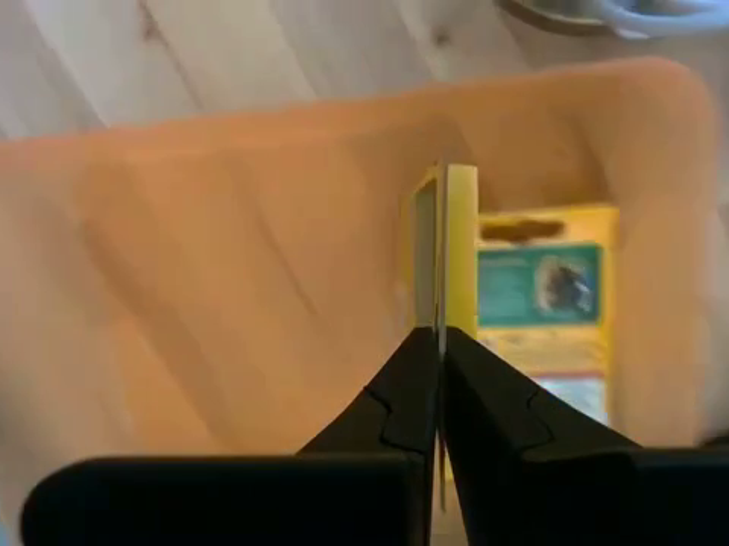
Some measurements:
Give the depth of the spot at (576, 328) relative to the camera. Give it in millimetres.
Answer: 193 mm
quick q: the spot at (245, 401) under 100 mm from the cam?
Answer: No
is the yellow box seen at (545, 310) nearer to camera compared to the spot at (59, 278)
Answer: Yes
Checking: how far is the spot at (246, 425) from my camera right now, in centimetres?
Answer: 25.0 cm
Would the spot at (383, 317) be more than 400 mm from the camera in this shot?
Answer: No
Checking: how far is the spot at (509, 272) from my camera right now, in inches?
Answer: 7.4 in
